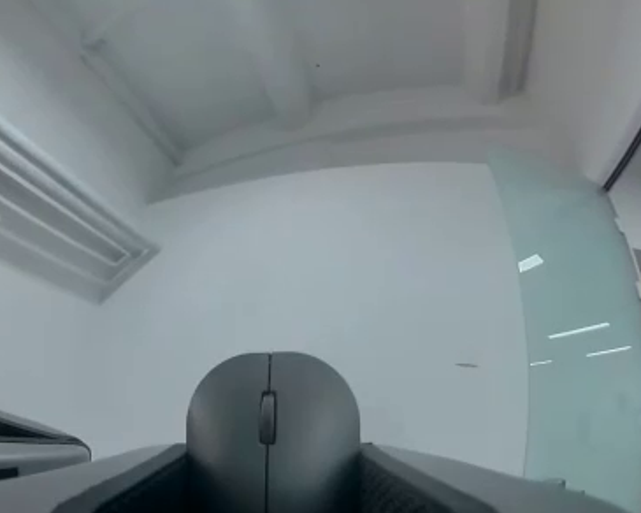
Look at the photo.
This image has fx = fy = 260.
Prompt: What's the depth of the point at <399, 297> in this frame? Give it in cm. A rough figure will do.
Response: 115 cm

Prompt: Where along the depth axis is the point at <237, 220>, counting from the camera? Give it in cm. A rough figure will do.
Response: 158 cm

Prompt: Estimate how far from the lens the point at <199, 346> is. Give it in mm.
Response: 1209 mm

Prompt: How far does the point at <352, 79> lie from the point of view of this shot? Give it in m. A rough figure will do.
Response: 2.07 m

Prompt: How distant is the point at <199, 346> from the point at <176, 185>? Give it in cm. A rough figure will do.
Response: 160 cm

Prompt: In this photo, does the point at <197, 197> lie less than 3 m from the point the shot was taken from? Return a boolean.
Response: true

